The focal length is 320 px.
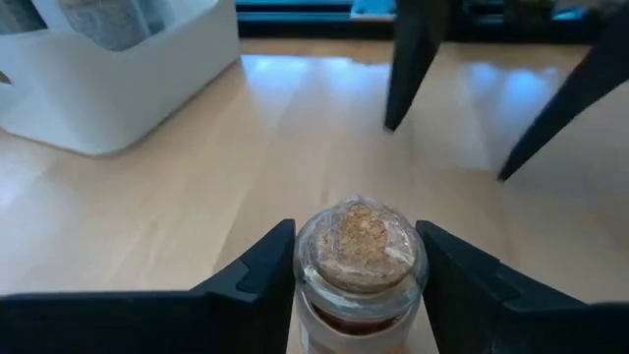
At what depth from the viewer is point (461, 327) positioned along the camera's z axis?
0.238 ft

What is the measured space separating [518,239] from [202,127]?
0.21 metres

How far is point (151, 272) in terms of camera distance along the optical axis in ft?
0.48

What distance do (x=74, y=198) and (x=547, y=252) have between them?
0.26m

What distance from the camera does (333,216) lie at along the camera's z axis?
95mm

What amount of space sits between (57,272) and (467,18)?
14.69 inches

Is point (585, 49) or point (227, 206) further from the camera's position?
point (585, 49)

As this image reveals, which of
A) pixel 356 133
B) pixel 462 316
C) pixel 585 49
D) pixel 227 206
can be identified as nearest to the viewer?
pixel 462 316

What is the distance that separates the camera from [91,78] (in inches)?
7.21

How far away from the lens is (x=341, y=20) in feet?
1.06

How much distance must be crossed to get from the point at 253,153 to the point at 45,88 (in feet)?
0.39

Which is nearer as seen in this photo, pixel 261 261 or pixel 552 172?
pixel 261 261

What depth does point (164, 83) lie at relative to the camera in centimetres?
23.1

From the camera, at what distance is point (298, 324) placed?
12.6cm

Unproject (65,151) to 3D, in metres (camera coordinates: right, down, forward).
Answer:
(-0.175, -0.020, 0.219)

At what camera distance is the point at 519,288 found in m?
0.06

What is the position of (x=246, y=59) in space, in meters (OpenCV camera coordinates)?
(-0.071, -0.120, 0.316)
